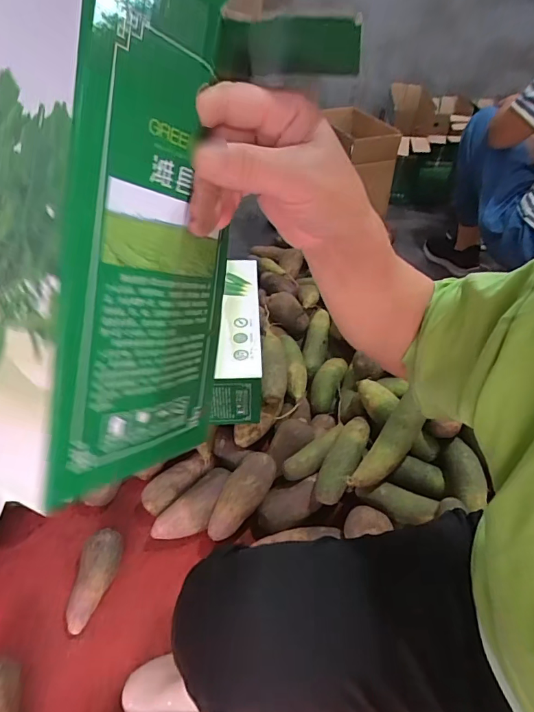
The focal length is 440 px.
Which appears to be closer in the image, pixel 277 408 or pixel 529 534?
pixel 529 534

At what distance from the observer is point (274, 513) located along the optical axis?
783 millimetres

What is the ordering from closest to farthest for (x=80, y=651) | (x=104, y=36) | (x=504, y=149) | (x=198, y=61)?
(x=104, y=36) < (x=198, y=61) < (x=80, y=651) < (x=504, y=149)

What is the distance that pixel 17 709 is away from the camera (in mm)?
609

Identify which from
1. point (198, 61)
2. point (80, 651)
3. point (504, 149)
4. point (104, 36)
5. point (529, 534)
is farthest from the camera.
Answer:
point (504, 149)

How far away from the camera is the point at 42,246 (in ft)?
0.652

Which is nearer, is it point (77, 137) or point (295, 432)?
point (77, 137)

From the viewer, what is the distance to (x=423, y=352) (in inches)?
14.32

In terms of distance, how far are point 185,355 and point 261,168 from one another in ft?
0.395

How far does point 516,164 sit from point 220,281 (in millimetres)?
1198

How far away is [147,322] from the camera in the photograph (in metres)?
0.238

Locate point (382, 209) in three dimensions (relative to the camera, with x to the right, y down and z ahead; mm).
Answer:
(454, -575, 1718)

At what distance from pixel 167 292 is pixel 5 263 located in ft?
0.259

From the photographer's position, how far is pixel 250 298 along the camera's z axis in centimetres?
91.1

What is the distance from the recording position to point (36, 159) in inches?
7.84

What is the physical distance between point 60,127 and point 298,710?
41.0cm

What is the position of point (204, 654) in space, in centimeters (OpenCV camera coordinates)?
(-4.8, 22.9, 33.7)

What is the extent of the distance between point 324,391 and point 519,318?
2.221 ft

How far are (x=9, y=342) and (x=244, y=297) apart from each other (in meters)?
0.703

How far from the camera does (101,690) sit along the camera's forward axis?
0.645 metres

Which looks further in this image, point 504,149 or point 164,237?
point 504,149

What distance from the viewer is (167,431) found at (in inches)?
11.09

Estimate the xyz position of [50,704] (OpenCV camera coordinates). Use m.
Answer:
(-0.312, 0.503, 0.631)
